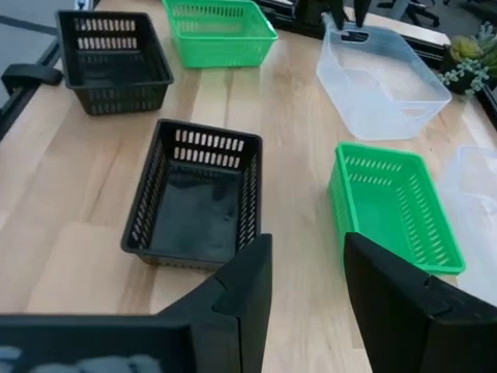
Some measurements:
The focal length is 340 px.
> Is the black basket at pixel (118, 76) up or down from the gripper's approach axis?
The gripper should go up.
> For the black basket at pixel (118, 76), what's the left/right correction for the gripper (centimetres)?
I'd say 22.0 centimetres to the left.
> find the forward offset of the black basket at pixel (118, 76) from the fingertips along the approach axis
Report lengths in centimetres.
Still 37.2 centimetres.
